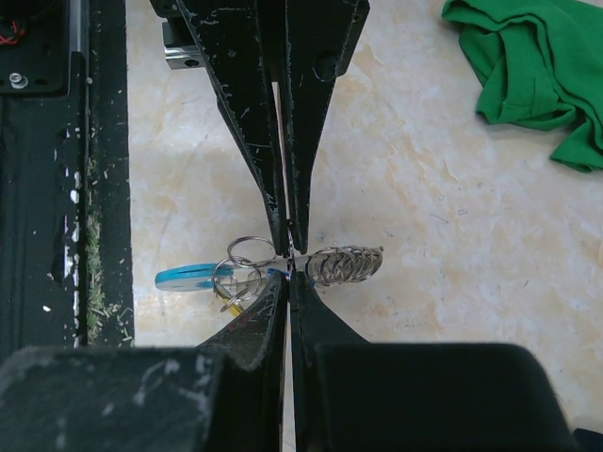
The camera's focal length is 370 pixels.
Point (x=443, y=263) vs point (x=284, y=46): is the first one nearer the camera? (Y/N) N
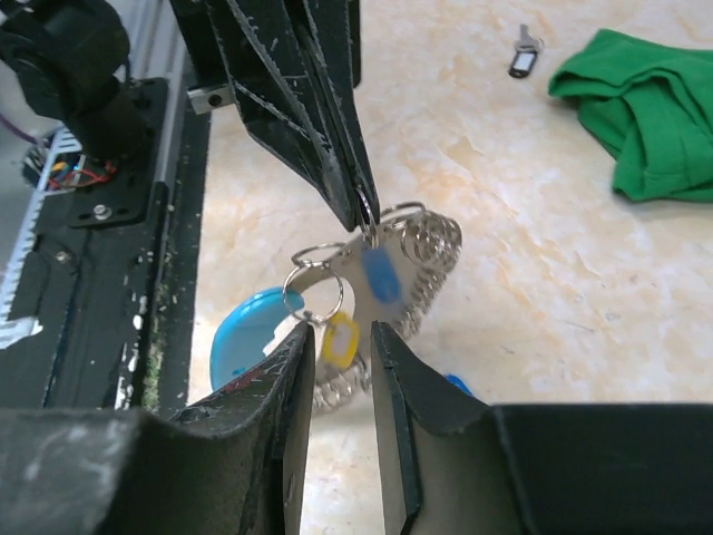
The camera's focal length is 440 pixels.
Point (x=350, y=451) vs point (x=394, y=378): is the first one nearer the camera? (Y/N) N
